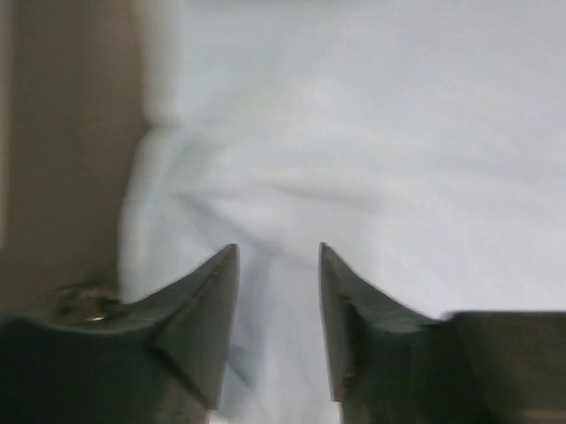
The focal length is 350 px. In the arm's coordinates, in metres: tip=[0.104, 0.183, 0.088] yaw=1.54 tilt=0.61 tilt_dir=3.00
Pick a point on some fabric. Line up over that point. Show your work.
Fabric: at (390, 132)
Going straight down, the gripper lands at: (273, 207)
Error right in the picture ~ 0.073 m
Error up in the picture ~ 0.047 m
Picture right, in the arm's axes = (cos(yaw), sin(yaw)) = (cos(1.54), sin(1.54)) = (0.031, 1.000)
Picture up, in the arm's axes = (-sin(yaw), cos(yaw)) = (-1.000, 0.031)
Move = error right * picture right + error up * picture up = 0.073 * (0.031, 1.000) + 0.047 * (-1.000, 0.031) = (-0.045, 0.074) m
New position = tip + move = (0.104, 0.183) + (-0.045, 0.074) = (0.059, 0.257) m
Length of the move = sqrt((-0.045)**2 + 0.074**2) = 0.087 m
Lined up to begin with (within 0.02 m)? 0.087 >= 0.02, so no
